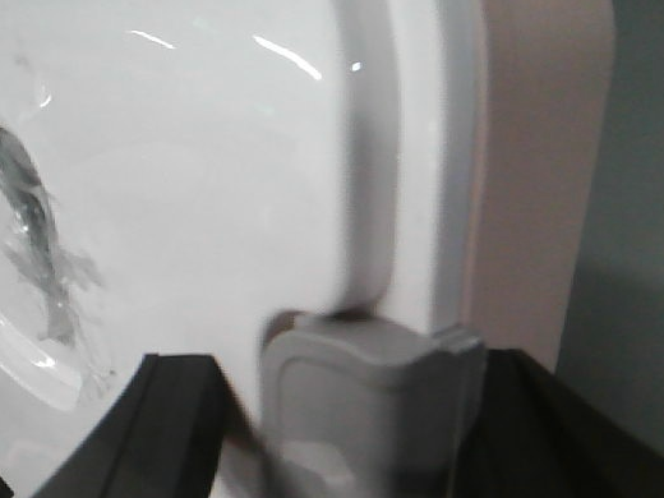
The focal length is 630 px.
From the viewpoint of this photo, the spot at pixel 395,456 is 0.088m away.
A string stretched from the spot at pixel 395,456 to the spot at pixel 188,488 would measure 0.027m.
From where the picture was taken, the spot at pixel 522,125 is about 0.088m away.
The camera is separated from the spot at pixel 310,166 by 0.086m.
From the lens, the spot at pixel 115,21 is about 0.101m away.
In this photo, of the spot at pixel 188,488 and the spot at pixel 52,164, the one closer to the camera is the spot at pixel 188,488.
